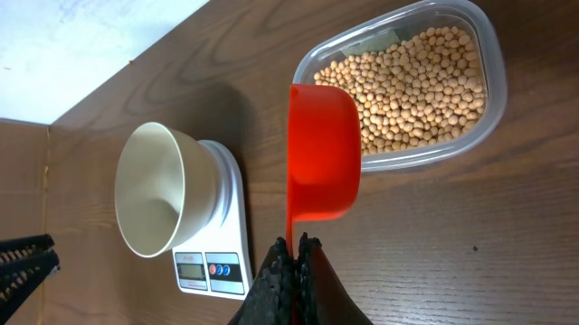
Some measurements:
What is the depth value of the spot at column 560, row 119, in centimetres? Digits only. 21.8
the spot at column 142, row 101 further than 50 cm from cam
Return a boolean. true
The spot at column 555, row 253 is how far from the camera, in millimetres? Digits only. 215
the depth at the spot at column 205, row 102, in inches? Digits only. 18.5
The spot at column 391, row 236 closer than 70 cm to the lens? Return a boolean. true
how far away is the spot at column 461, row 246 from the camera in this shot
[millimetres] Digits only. 249
